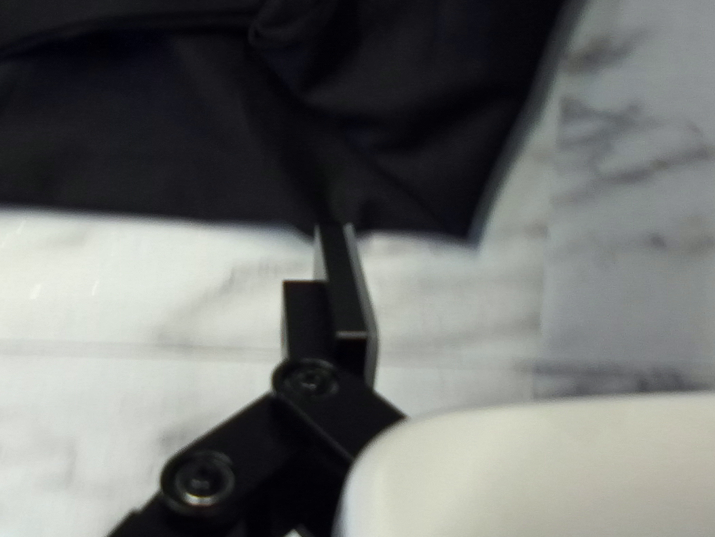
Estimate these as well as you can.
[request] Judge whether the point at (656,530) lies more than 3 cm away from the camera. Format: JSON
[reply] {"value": true}
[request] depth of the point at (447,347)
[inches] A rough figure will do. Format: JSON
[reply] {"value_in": 13}
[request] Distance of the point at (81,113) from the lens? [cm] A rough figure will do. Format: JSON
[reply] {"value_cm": 30}
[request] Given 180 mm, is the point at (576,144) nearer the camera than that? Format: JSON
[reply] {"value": false}
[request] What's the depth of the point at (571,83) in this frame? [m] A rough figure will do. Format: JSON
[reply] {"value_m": 0.32}
